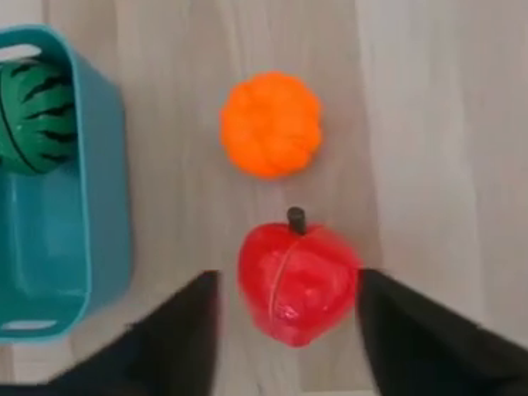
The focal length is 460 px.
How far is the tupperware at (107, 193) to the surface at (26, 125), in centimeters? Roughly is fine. around 5 cm
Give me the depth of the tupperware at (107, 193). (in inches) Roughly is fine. around 9 in
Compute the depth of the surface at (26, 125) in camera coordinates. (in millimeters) around 222 mm
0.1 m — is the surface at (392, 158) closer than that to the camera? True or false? false
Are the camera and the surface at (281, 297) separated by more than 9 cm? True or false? true
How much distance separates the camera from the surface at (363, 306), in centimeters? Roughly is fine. around 10 cm
